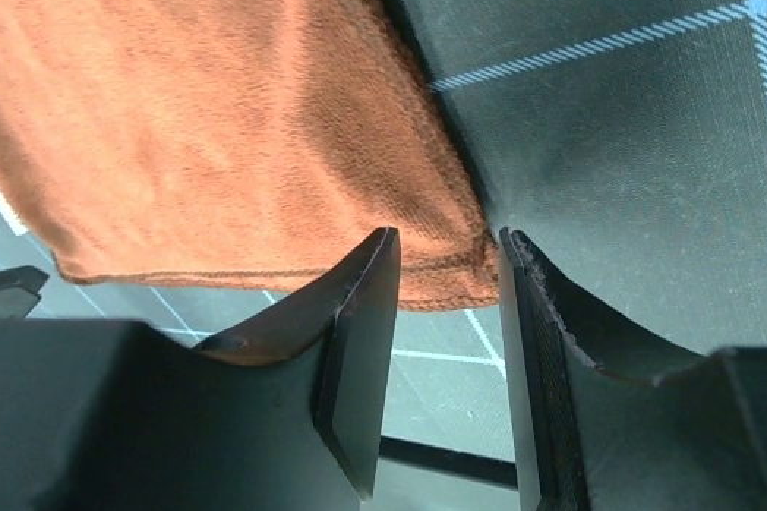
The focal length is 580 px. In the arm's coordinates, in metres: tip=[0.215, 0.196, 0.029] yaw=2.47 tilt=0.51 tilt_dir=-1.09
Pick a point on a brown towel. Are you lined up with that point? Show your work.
Brown towel: at (212, 114)
Going straight down, the gripper lands at: (471, 211)
Gap right in the image ≈ -0.088 m
Gap up in the image ≈ 0.009 m
Image right, in the arm's axes = (cos(yaw), sin(yaw)) = (cos(2.47), sin(2.47)) = (-0.783, 0.622)
Image up, in the arm's axes = (-sin(yaw), cos(yaw)) = (-0.622, -0.783)
Move = gap right × image right + gap up × image up = -0.088 × (-0.783, 0.622) + 0.009 × (-0.622, -0.783) = (0.063, -0.062) m
New position = tip + move = (0.215, 0.196) + (0.063, -0.062) = (0.278, 0.134) m
Distance to move = √(0.063² + (-0.062)²) = 0.088 m
Lined up (within 0.02 m)? 0.088 ≥ 0.02, so no
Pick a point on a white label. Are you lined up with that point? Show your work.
White label: at (18, 227)
Going straight down, the gripper lands at: (471, 211)
Gap right in the image ≈ -0.251 m
Gap up in the image ≈ -0.100 m
Image right, in the arm's axes = (cos(yaw), sin(yaw)) = (cos(2.47), sin(2.47)) = (-0.783, 0.622)
Image up, in the arm's axes = (-sin(yaw), cos(yaw)) = (-0.622, -0.783)
Move = gap right × image right + gap up × image up = -0.251 × (-0.783, 0.622) + (-0.100) × (-0.622, -0.783) = (0.259, -0.078) m
New position = tip + move = (0.215, 0.196) + (0.259, -0.078) = (0.474, 0.118) m
Distance to move = √(0.259² + (-0.078)²) = 0.270 m
Lined up (within 0.02 m)? 0.270 ≥ 0.02, so no
